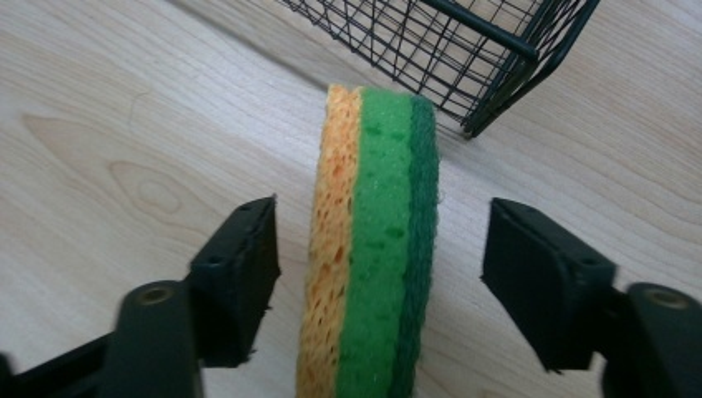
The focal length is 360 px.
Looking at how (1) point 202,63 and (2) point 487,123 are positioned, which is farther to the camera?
(1) point 202,63

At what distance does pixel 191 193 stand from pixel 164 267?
0.129ft

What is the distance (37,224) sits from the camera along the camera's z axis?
0.186 meters

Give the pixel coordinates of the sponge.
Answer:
(373, 249)

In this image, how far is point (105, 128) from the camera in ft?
0.623

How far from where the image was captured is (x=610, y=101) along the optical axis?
0.579ft

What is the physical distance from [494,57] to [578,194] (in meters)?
0.080

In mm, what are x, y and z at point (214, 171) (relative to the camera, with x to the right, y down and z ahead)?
(-69, -14, 184)

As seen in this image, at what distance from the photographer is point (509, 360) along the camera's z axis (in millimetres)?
166

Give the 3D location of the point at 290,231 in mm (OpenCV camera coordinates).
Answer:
(-29, 16, 178)

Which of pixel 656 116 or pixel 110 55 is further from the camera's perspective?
pixel 110 55

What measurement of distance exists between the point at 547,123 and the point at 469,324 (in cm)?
10.5

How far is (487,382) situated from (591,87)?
152 mm

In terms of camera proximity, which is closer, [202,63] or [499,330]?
[499,330]

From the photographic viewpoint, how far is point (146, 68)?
0.192 meters

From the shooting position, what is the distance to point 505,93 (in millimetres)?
126

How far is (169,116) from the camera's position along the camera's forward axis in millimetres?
188

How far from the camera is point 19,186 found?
0.189m
